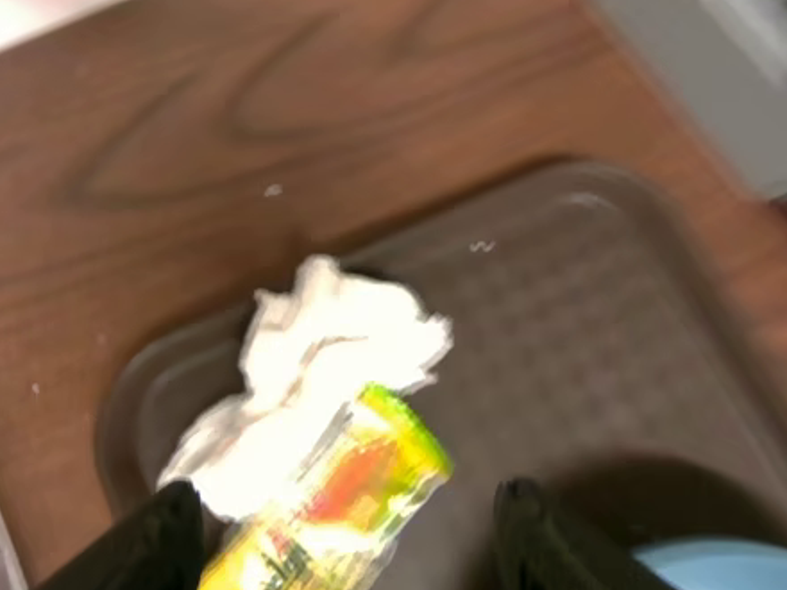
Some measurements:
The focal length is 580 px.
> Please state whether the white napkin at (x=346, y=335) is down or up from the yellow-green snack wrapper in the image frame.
Up.
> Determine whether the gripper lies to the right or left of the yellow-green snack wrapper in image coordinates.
Right.
